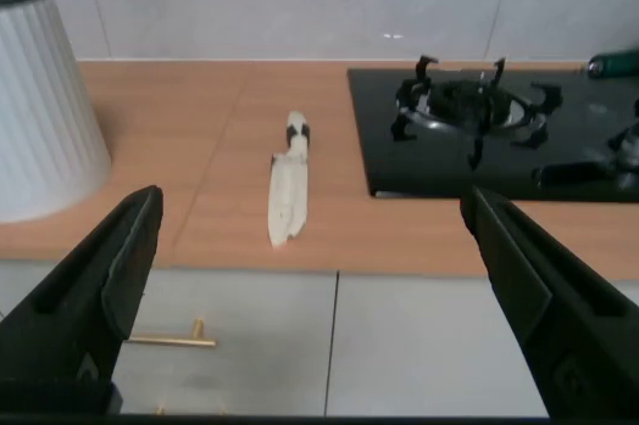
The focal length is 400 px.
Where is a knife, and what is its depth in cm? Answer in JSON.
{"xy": [289, 191], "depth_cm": 39.6}
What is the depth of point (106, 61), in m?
0.773
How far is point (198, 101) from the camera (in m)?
0.599
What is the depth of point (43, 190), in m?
0.414
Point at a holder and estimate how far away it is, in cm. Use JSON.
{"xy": [0, 102], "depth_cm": 35.7}
